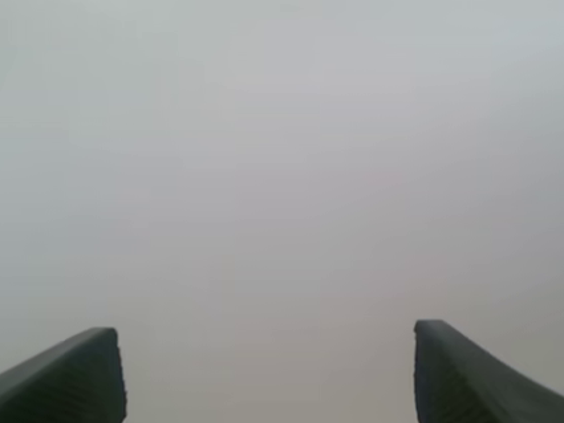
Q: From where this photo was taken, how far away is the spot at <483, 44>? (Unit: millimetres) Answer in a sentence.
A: From the lens, the spot at <483, 44> is about 512 mm away.
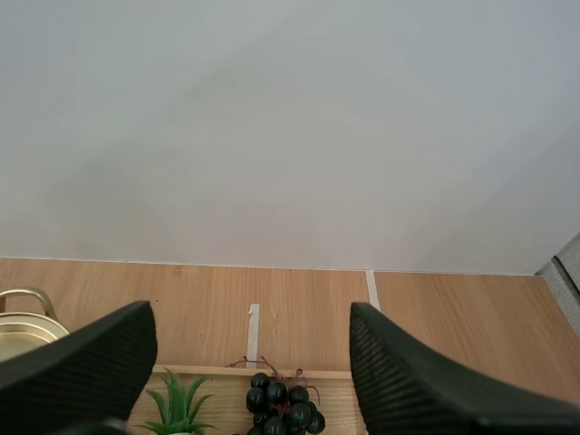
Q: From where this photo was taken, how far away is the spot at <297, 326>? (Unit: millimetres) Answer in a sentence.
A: From the lens, the spot at <297, 326> is about 456 mm away.
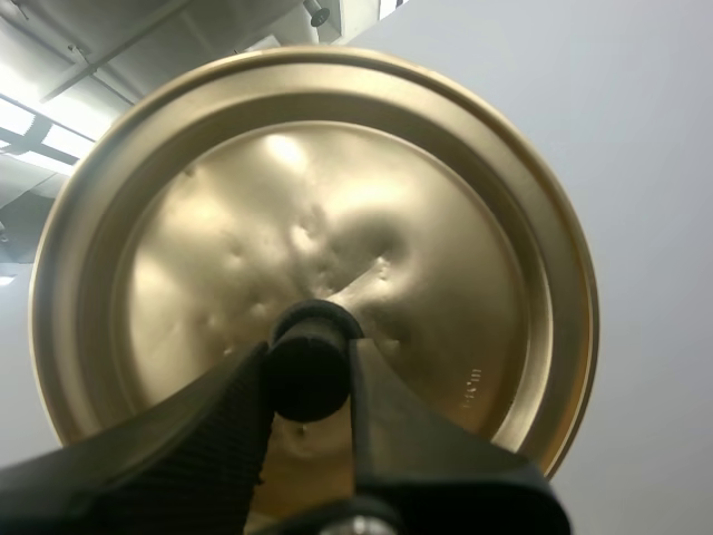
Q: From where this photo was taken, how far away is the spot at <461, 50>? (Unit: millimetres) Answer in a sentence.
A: From the lens, the spot at <461, 50> is about 391 mm away.
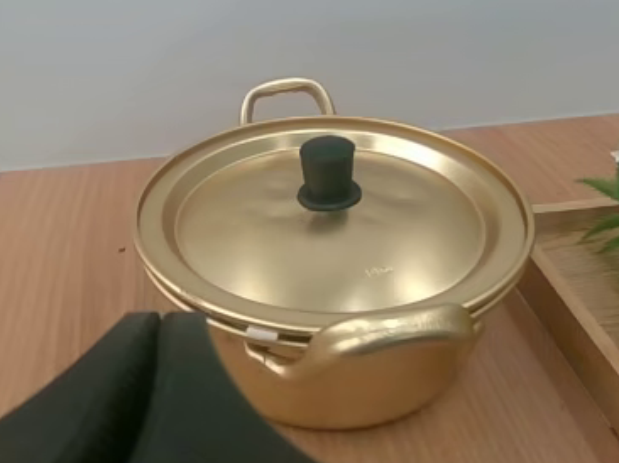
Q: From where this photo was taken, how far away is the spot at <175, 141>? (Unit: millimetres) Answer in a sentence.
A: From the lens, the spot at <175, 141> is about 488 mm away.
